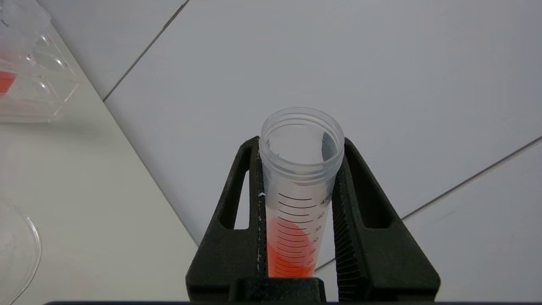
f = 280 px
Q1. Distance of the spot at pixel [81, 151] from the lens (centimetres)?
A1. About 34.4 cm

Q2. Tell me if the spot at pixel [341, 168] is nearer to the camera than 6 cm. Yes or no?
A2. No

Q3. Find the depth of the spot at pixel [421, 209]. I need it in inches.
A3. About 12.3 in

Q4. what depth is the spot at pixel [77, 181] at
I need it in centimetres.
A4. About 31.4 cm

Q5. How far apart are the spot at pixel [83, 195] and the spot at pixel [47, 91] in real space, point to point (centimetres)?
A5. About 12.9 cm

